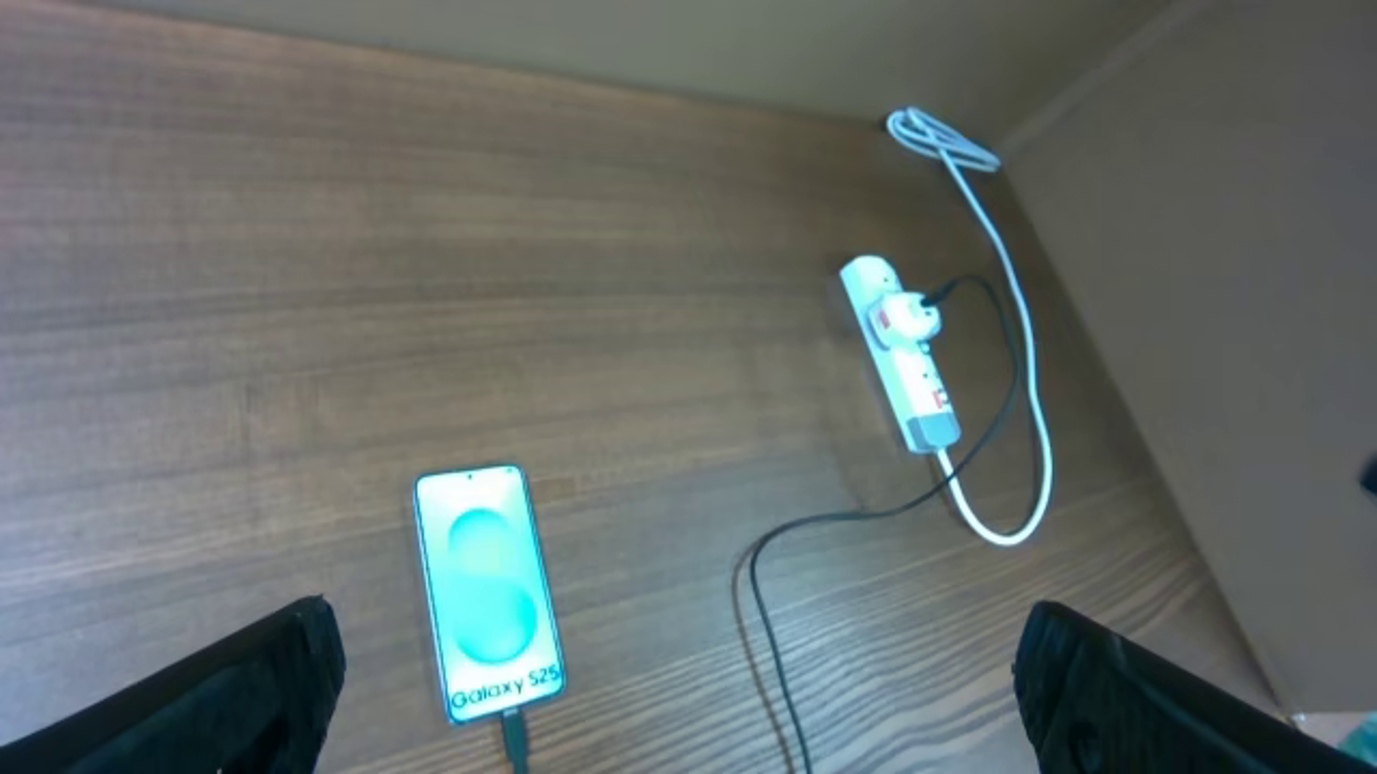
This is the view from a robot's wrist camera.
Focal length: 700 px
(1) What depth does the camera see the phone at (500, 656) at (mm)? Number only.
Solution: 410
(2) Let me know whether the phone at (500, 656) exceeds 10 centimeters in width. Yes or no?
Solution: no
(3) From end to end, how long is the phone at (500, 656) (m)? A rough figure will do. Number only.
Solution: 0.14
